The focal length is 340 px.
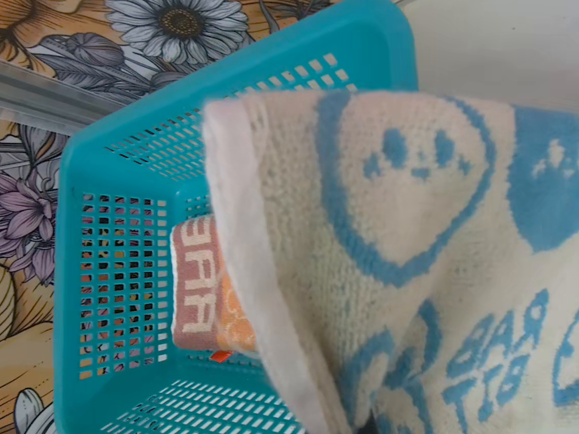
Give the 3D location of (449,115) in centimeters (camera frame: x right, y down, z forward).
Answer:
(3.5, -2.1, 7.2)

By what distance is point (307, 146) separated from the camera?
0.208 ft

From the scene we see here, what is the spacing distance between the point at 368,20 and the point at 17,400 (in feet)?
1.486

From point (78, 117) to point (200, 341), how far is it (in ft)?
0.964

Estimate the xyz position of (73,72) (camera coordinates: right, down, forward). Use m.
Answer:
(-0.231, -0.147, 0.425)

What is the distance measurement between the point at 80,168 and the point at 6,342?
0.179 m

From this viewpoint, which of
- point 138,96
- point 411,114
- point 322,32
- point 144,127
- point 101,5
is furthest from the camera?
point 138,96

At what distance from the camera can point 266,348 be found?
0.069 metres

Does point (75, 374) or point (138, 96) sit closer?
point (75, 374)

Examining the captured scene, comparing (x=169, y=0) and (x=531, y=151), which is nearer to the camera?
(x=531, y=151)

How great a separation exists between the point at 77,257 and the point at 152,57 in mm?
207

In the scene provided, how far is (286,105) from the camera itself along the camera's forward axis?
0.207 feet

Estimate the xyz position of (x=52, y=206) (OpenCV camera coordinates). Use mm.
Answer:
(-262, -10, 438)

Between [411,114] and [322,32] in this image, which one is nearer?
[411,114]

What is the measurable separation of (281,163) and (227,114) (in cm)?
1.4

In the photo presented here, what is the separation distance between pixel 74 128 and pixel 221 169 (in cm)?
46.2

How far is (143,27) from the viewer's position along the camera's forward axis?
1.181 feet

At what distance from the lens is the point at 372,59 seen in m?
0.191

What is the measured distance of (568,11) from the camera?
0.201 meters

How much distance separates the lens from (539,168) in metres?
0.089

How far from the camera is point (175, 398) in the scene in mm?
342

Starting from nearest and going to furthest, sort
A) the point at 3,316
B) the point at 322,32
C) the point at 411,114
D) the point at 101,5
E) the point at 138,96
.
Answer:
the point at 411,114
the point at 322,32
the point at 101,5
the point at 3,316
the point at 138,96

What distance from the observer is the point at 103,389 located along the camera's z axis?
354mm
